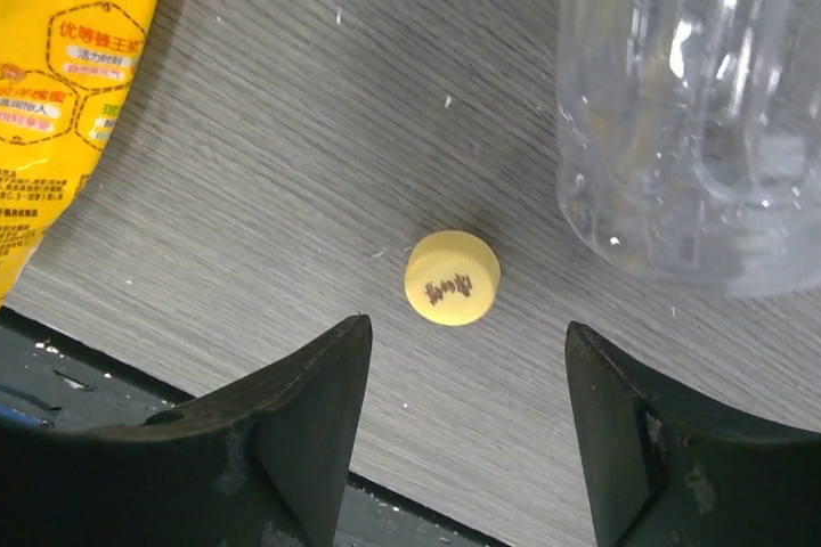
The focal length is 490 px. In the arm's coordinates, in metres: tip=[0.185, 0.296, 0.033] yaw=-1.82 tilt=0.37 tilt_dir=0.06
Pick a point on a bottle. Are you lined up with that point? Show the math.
Bottle: at (736, 99)
Spot straight below the gripper: (469, 311)
Gap right in the picture ≈ 0.048 m
Gap up in the picture ≈ 0.075 m
Picture right, in the arm's axes = (cos(yaw), sin(yaw)) = (cos(-1.82), sin(-1.82)) = (-0.247, -0.969)
Picture up, in the arm's axes = (-sin(yaw), cos(yaw)) = (0.969, -0.247)
Move = gap right · picture right + gap up · picture up = 0.048 · (-0.247, -0.969) + 0.075 · (0.969, -0.247) = (0.061, -0.065) m
New position = tip + move = (0.185, 0.296) + (0.061, -0.065) = (0.246, 0.231) m
Length of the move = √(0.061² + (-0.065)²) = 0.089 m
Lined up (within 0.02 m)? 0.089 ≥ 0.02, so no
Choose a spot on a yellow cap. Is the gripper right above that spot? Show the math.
Yellow cap: at (453, 262)
Spot straight below the gripper: (469, 311)
Gap right in the picture ≈ -0.005 m
Gap up in the picture ≈ 0.017 m
Picture right, in the arm's axes = (cos(yaw), sin(yaw)) = (cos(-1.82), sin(-1.82)) = (-0.247, -0.969)
Picture up, in the arm's axes = (-sin(yaw), cos(yaw)) = (0.969, -0.247)
Move = gap right · picture right + gap up · picture up = -0.005 · (-0.247, -0.969) + 0.017 · (0.969, -0.247) = (0.018, 0.001) m
New position = tip + move = (0.185, 0.296) + (0.018, 0.001) = (0.203, 0.297) m
Length of the move = √(0.018² + 0.001²) = 0.018 m
Lined up (within 0.02 m)? 0.018 < 0.02, so yes
